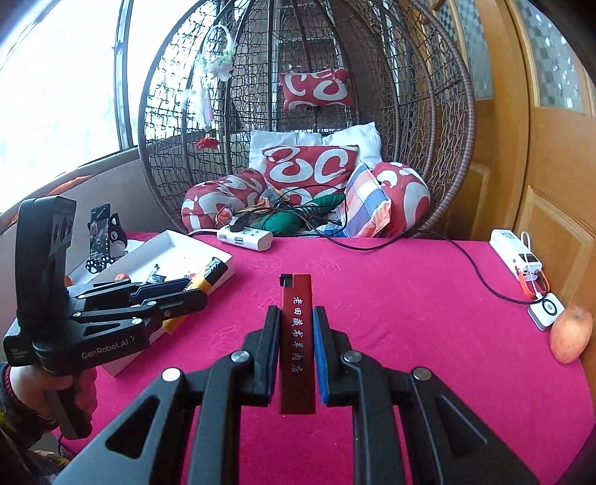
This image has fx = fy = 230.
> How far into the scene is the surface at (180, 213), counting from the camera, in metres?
About 0.649 metres
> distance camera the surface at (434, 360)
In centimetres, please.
About 22.3 centimetres
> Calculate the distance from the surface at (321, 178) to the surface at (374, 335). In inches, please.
About 26.9 inches
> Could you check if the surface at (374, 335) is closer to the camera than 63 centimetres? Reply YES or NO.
YES
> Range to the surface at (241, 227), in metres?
About 0.508 metres
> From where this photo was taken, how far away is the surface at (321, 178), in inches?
About 32.9 inches
